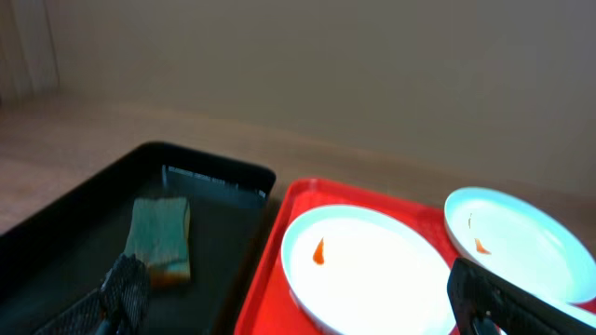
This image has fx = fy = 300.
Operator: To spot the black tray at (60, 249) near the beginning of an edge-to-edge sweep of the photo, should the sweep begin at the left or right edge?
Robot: Left
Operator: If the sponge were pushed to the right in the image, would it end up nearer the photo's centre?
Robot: Yes
